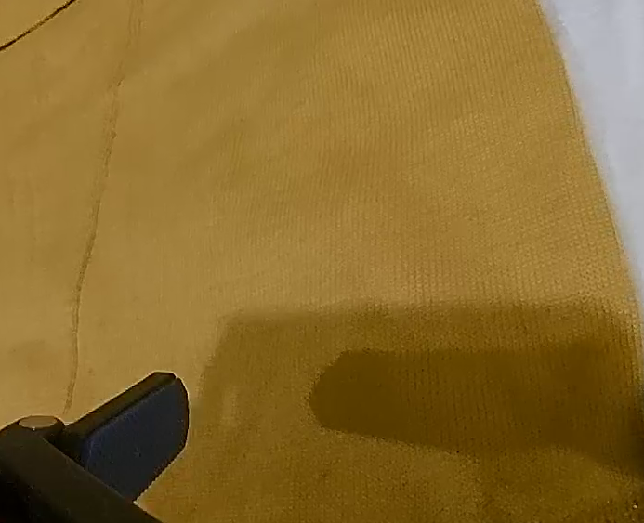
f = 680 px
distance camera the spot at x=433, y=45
7.6 in.
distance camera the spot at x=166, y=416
4.8 in.
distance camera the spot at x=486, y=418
5.7 in.
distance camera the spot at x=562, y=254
5.8 in.
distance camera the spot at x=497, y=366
5.8 in.
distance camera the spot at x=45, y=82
14.0 in.
